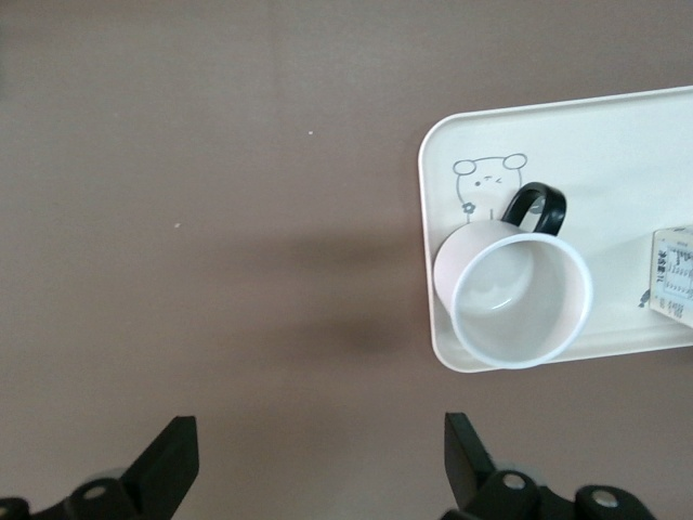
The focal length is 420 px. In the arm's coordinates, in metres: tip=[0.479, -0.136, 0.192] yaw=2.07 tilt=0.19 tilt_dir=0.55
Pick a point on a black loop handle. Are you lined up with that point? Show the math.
Black loop handle: at (552, 217)
Going straight down, the gripper lands at: (334, 274)
Error right in the picture: about 0.145 m
Error up in the picture: about 0.057 m
Picture right, in the arm's axes = (cos(yaw), sin(yaw)) = (cos(2.07), sin(2.07)) = (-0.479, 0.878)
Picture up, in the arm's axes = (-sin(yaw), cos(yaw)) = (-0.878, -0.479)
Move = error right * picture right + error up * picture up = 0.145 * (-0.479, 0.878) + 0.057 * (-0.878, -0.479) = (-0.120, 0.100) m
Target = tip + move = (0.479, -0.136) + (-0.120, 0.100) = (0.359, -0.036) m
Distance to move = sqrt((-0.120)^2 + 0.100^2) = 0.156 m
Lined up (within 0.02 m)? 0.156 >= 0.02, so no
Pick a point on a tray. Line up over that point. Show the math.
Tray: at (617, 152)
Going straight down, the gripper lands at: (334, 274)
Error right in the picture: about 0.229 m
Error up in the picture: about 0.096 m
Picture right, in the arm's axes = (cos(yaw), sin(yaw)) = (cos(2.07), sin(2.07)) = (-0.479, 0.878)
Picture up, in the arm's axes = (-sin(yaw), cos(yaw)) = (-0.878, -0.479)
Move = error right * picture right + error up * picture up = 0.229 * (-0.479, 0.878) + 0.096 * (-0.878, -0.479) = (-0.194, 0.155) m
Target = tip + move = (0.479, -0.136) + (-0.194, 0.155) = (0.285, 0.019) m
Distance to move = sqrt((-0.194)^2 + 0.155^2) = 0.248 m
Lined up before the move (within 0.02 m)? 0.248 >= 0.02, so no
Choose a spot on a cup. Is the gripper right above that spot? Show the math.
Cup: at (513, 287)
Going straight down, the gripper lands at: (334, 274)
Error right in the picture: about 0.154 m
Error up in the picture: about -0.017 m
Picture right, in the arm's axes = (cos(yaw), sin(yaw)) = (cos(2.07), sin(2.07)) = (-0.479, 0.878)
Picture up, in the arm's axes = (-sin(yaw), cos(yaw)) = (-0.878, -0.479)
Move = error right * picture right + error up * picture up = 0.154 * (-0.479, 0.878) + (-0.017) * (-0.878, -0.479) = (-0.059, 0.143) m
Target = tip + move = (0.479, -0.136) + (-0.059, 0.143) = (0.420, 0.007) m
Distance to move = sqrt((-0.059)^2 + 0.143^2) = 0.155 m
Lined up (within 0.02 m)? 0.155 >= 0.02, so no
